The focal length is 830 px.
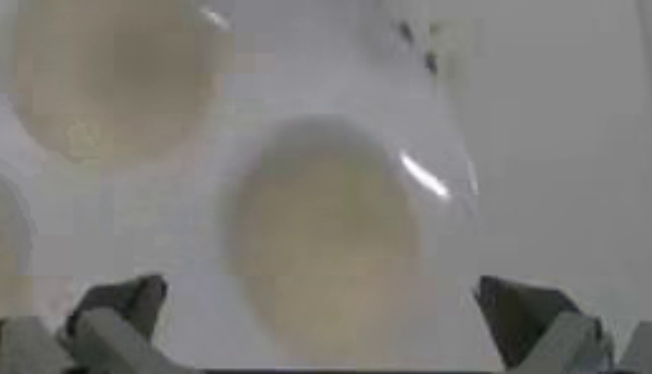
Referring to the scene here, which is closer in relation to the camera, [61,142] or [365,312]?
[61,142]

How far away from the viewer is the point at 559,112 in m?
0.441

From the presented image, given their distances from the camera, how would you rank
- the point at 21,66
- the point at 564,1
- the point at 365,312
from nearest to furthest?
the point at 21,66, the point at 365,312, the point at 564,1

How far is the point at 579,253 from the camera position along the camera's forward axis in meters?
0.438

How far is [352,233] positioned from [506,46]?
0.450ft

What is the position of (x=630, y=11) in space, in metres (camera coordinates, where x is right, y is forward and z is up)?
(0.174, 0.473, 0.101)

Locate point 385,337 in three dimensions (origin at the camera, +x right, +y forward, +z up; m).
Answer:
(0.026, 0.377, -0.065)

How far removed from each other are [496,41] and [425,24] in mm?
44

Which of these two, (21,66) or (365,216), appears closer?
(21,66)

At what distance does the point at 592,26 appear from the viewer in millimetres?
459

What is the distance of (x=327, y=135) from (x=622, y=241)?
18.6 centimetres

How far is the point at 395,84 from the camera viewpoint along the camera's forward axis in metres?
0.374

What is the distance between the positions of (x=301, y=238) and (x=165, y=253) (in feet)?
0.199

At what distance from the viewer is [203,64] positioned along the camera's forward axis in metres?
0.344

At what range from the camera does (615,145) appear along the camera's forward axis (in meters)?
0.457

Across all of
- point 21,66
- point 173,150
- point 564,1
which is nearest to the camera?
point 21,66

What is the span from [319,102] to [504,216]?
4.63 inches

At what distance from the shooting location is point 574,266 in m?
0.437

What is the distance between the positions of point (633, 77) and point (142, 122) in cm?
28.4

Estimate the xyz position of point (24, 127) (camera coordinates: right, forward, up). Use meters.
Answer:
(-0.115, 0.309, 0.023)

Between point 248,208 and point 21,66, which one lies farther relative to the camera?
point 248,208

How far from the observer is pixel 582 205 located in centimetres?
44.2

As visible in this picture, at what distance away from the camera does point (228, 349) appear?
0.343 metres
